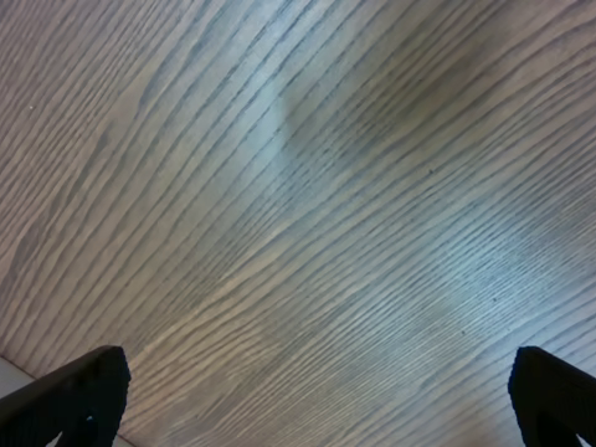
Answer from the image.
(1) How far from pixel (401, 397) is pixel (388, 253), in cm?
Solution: 12.9 cm.
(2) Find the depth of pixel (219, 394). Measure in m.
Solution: 0.335 m.
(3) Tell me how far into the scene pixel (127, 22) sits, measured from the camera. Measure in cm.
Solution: 22.8 cm.
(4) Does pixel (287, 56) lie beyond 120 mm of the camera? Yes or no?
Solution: Yes.
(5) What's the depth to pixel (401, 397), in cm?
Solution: 31.4 cm.
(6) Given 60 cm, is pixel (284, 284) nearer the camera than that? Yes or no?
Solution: Yes.
